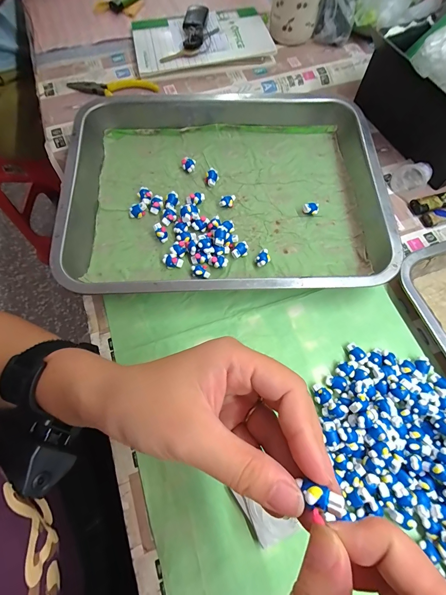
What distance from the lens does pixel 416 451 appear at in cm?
24.9

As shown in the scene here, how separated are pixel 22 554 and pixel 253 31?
1.950 feet

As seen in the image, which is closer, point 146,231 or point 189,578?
point 189,578

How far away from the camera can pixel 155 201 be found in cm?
34.4

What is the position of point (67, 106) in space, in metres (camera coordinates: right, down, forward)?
(-0.218, -0.268, 0.407)

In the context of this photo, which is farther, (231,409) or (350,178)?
(350,178)

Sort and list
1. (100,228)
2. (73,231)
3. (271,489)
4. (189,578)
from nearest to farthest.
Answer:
(271,489) → (189,578) → (73,231) → (100,228)

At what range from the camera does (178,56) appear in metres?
0.41

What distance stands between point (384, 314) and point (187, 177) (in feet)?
0.93

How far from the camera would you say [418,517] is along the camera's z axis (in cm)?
23.6

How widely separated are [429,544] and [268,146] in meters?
0.44

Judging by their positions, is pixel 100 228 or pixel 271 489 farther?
pixel 100 228

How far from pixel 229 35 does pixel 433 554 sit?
24.19 inches

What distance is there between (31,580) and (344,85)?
603mm

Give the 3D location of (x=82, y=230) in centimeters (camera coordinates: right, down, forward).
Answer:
(-15.4, -7.3, 31.7)

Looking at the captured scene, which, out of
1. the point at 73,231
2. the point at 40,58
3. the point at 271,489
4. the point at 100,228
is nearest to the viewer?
the point at 271,489

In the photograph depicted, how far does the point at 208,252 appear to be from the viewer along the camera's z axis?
1.036 ft

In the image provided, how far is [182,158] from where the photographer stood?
371 mm

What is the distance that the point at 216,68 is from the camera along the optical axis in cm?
40.8

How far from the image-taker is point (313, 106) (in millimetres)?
368

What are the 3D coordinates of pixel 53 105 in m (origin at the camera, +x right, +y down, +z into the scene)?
(-0.244, -0.276, 0.417)

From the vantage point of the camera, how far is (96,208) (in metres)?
0.35

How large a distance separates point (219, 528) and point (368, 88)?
531 millimetres
